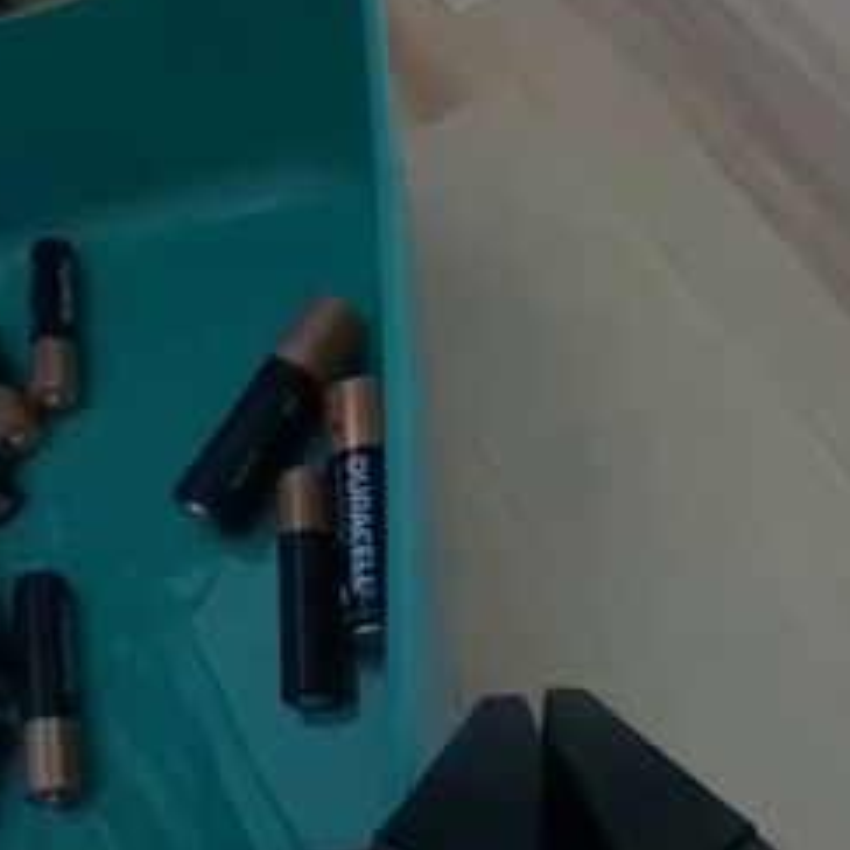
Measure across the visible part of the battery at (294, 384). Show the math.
Real span ≈ 4.9 cm
Endpoints: (207, 515), (347, 305)
Apparent span = √((347 − 207)² + (515 − 305)²) = 252 px
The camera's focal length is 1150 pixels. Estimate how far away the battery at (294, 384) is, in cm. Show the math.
Distance = focal length × real span / apparent span = 1150 × 4.9 / 252 = 22.4 cm
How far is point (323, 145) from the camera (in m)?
0.23
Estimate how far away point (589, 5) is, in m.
0.25
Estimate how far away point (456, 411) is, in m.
0.22
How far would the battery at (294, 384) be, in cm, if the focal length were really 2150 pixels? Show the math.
Distance = focal length × real span / apparent span = 2150 × 4.9 / 252 = 41.8 cm
